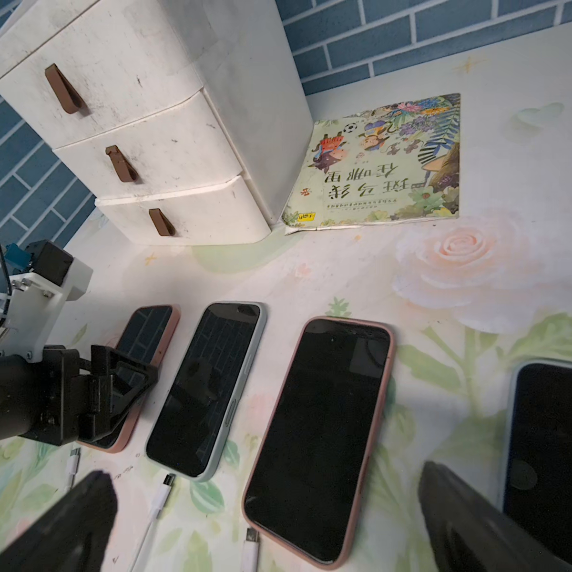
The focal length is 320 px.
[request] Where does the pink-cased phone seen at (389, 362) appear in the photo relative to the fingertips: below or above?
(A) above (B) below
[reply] (A)
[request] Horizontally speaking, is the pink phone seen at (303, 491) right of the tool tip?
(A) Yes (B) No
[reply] (A)
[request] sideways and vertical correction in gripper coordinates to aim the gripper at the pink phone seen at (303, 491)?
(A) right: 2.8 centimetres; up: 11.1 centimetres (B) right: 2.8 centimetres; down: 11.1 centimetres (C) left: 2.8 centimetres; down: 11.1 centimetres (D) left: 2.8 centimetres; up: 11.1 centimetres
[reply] (B)
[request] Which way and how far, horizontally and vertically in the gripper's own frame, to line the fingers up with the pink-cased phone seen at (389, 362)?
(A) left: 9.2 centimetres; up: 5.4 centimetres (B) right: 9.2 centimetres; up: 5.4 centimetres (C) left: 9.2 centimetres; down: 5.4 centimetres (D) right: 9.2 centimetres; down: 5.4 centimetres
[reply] (D)
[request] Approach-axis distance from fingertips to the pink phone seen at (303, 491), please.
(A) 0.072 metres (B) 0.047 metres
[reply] (A)
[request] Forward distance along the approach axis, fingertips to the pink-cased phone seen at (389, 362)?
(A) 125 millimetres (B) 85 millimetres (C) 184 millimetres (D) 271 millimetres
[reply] (A)
